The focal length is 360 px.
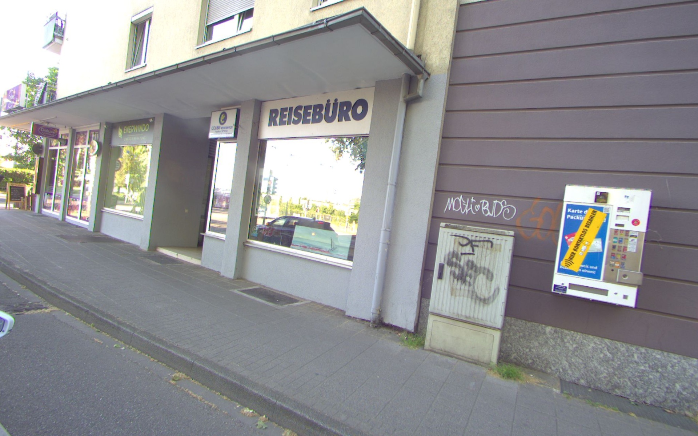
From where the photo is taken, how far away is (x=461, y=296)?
3.82 meters

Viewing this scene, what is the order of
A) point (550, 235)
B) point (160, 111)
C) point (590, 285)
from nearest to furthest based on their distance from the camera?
point (590, 285) < point (550, 235) < point (160, 111)

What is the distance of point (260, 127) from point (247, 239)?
6.52ft

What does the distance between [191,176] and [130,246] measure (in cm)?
230

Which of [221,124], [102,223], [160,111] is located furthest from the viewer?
[102,223]

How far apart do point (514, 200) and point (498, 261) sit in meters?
0.73

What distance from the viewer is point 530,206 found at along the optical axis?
3861mm

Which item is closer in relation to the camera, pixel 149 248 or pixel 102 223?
pixel 149 248

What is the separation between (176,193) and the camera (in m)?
8.85

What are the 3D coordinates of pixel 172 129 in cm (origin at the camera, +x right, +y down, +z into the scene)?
(-428, -228, 862)

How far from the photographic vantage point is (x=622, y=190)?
3472 millimetres

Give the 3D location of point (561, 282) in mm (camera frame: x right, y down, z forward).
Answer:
(2039, 506, 3473)

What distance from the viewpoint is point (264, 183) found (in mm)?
6446

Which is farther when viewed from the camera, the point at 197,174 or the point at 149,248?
the point at 197,174

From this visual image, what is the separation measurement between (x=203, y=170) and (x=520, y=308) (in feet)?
27.0

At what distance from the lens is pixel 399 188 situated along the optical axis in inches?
180

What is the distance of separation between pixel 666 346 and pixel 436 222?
240cm

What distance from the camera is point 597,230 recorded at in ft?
11.0

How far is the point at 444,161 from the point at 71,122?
12.2 metres

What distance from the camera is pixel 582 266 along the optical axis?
339 centimetres

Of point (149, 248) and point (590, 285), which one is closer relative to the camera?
point (590, 285)

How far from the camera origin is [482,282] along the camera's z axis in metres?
3.74

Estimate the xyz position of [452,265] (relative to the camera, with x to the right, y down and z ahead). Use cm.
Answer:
(109, 39, 386)
